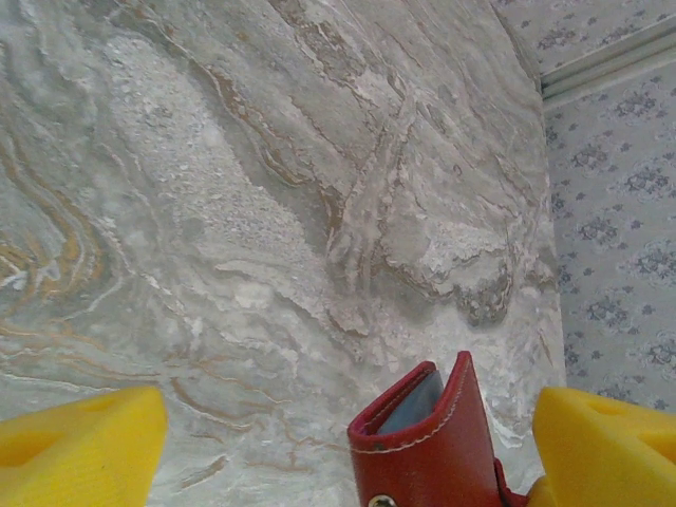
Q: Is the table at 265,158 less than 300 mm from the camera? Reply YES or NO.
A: YES
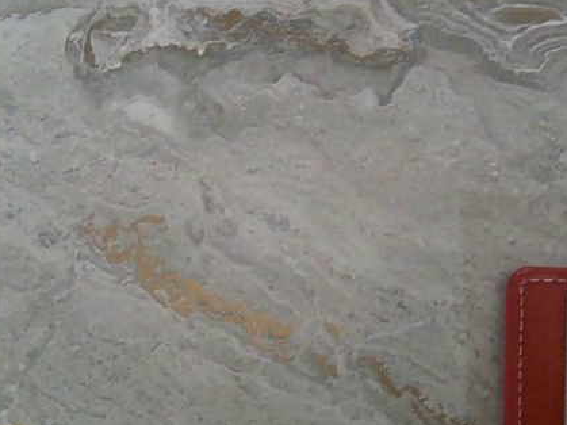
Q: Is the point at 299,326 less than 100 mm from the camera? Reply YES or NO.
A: NO
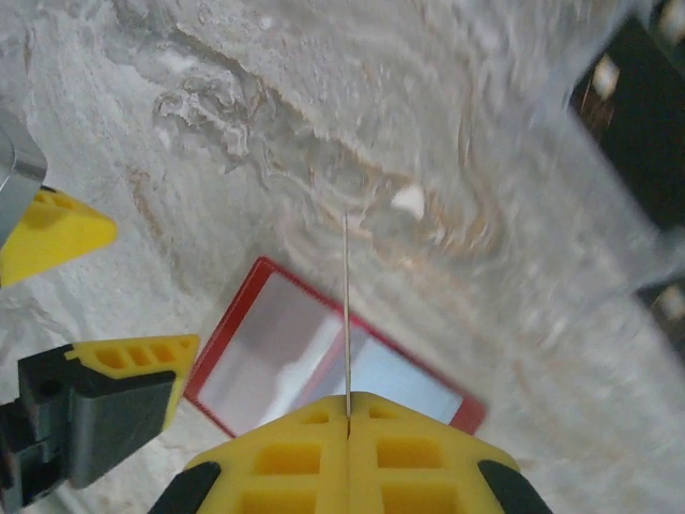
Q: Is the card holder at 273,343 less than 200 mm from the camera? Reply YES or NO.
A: NO
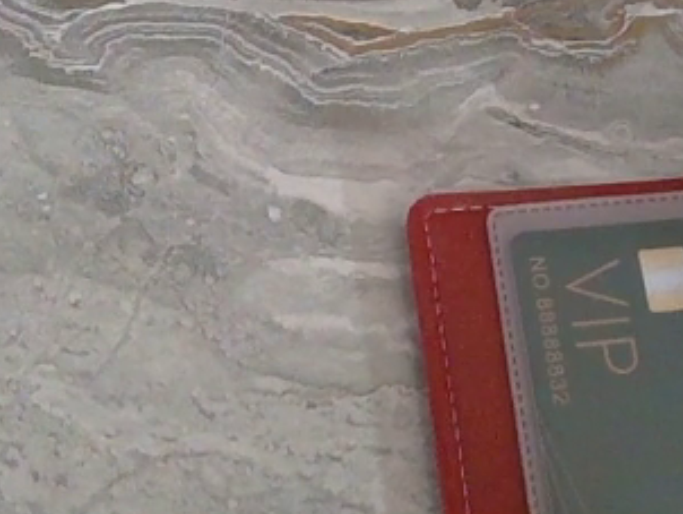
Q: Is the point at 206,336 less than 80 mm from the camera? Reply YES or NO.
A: NO
